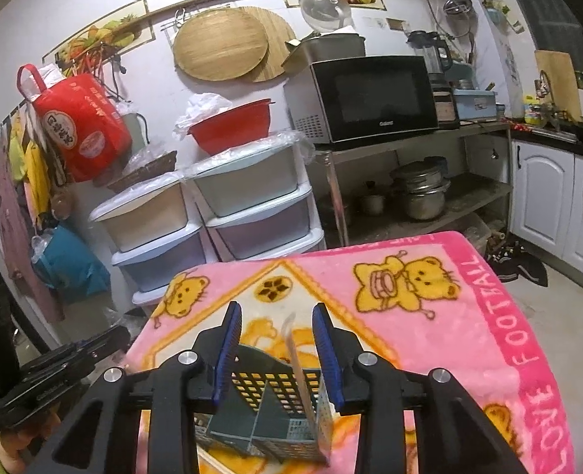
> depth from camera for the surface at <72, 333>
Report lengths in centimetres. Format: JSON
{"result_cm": 93}
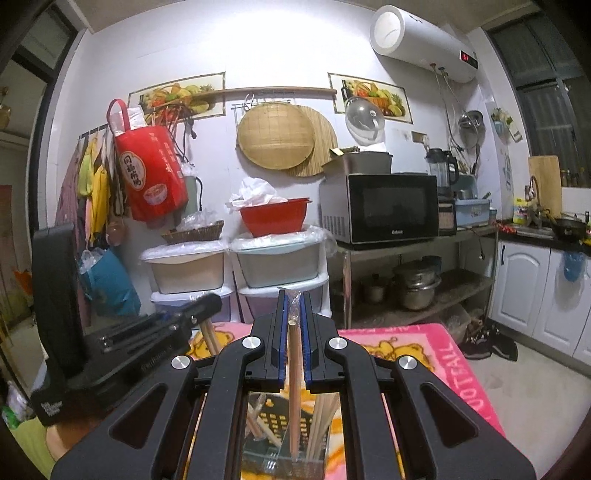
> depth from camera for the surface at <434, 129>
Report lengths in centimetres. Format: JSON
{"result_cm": 125}
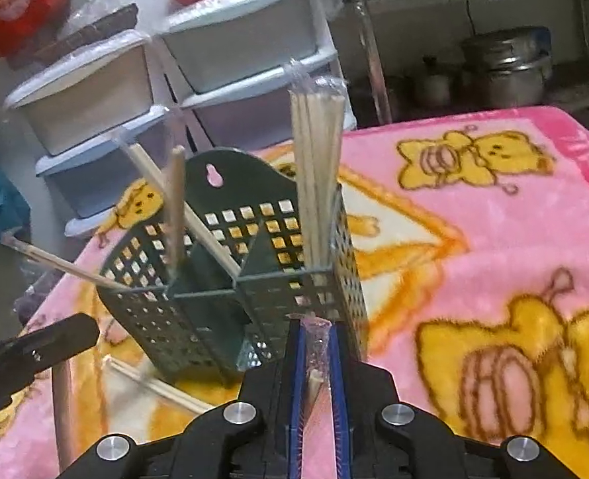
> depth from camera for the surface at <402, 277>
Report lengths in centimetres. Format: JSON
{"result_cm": 34}
